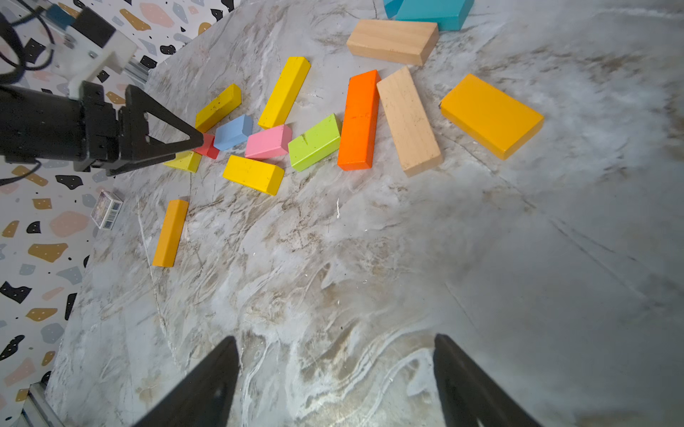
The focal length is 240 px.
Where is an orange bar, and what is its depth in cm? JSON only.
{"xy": [357, 144], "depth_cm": 21.2}
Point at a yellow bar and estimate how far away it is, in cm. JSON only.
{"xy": [174, 220], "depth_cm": 34.1}
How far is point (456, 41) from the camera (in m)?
0.205
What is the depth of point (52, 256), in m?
0.527
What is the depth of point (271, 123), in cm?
28.6
